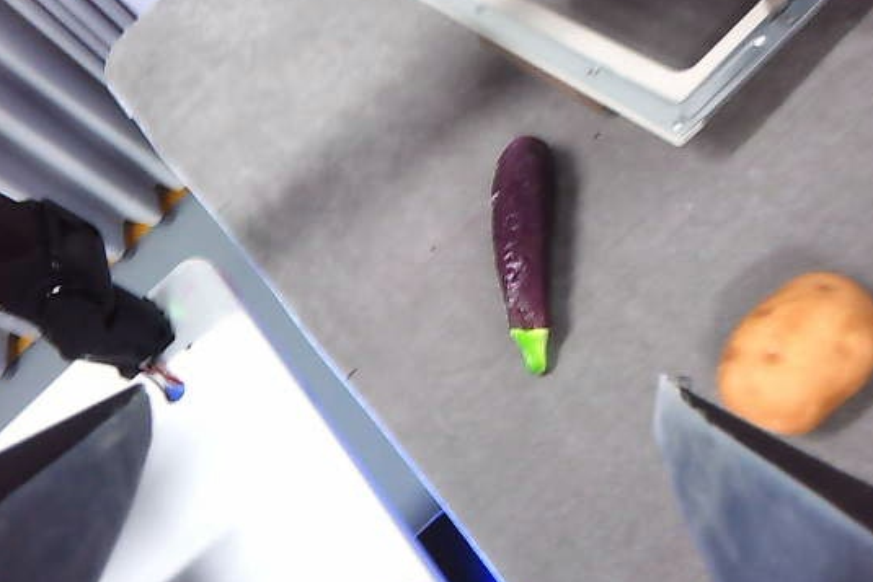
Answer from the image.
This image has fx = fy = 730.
what's the side-to-side gap from the fingers to the eggplant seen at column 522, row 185
=> right by 74 millimetres
The potato, relative to the gripper: left side or right side?
=> right
would 300 millimetres of forward travel leave the gripper short of the potato
=> no
How far ahead along the tool axis is the eggplant from the TCP?
=> approximately 360 millimetres
